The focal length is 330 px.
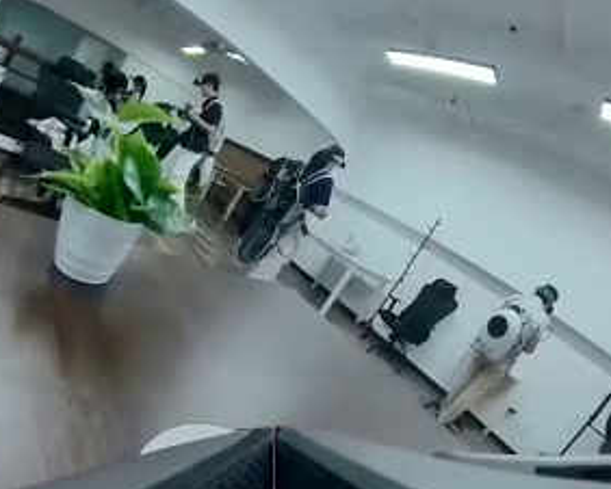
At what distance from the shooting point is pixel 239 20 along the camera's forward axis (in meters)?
3.38

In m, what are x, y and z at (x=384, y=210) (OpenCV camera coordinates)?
(1.040, -0.445, 4.305)

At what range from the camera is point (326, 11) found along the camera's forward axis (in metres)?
3.83

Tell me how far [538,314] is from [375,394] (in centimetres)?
321.7

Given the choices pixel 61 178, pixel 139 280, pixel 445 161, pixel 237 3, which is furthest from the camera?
pixel 445 161

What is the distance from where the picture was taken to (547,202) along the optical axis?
3.33m

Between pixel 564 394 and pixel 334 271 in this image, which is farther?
pixel 334 271

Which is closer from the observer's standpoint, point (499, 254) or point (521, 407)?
point (521, 407)

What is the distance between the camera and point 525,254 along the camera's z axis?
3.32m

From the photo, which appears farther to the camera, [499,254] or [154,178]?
[499,254]

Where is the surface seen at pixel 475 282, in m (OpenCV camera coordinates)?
(1.928, 0.404, 3.535)

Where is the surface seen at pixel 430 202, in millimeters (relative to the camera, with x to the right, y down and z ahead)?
(1554, -535, 4026)

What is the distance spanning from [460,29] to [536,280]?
2.69 m

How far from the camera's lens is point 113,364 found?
26.4 centimetres

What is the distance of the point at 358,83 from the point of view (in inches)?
183.22

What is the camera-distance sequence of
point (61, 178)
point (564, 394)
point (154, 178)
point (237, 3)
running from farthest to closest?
point (237, 3) > point (564, 394) > point (154, 178) > point (61, 178)

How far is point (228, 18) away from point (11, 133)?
2.57m

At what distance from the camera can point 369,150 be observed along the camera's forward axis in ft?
15.29

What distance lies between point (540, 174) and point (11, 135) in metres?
5.38

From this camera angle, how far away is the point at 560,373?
9.274 feet

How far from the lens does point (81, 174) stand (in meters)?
0.31

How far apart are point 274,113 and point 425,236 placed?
3082mm

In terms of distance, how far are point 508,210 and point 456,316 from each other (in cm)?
135.1
